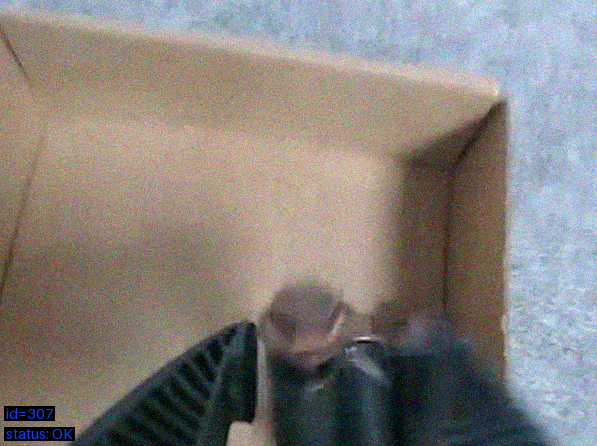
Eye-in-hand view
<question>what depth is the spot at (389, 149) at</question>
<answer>The camera sees the spot at (389, 149) at a depth of 9.1in.</answer>
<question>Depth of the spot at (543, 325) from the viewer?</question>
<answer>Seen from the camera, the spot at (543, 325) lies at a depth of 8.7in.</answer>
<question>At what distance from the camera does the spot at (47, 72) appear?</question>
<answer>The spot at (47, 72) is at a depth of 8.2in.</answer>
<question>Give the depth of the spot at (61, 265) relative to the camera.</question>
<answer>Judging by eye, the spot at (61, 265) is 8.5in from the camera.</answer>
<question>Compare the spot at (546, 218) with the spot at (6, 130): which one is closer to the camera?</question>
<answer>The nearer to the camera, of the spot at (546, 218) and the spot at (6, 130), is the spot at (6, 130).</answer>
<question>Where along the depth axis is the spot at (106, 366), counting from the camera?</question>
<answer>In camera coordinates, the spot at (106, 366) has a depth of 8.1in.</answer>
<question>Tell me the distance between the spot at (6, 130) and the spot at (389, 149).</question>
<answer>The vector from the spot at (6, 130) to the spot at (389, 149) has a length of 5.1in.</answer>
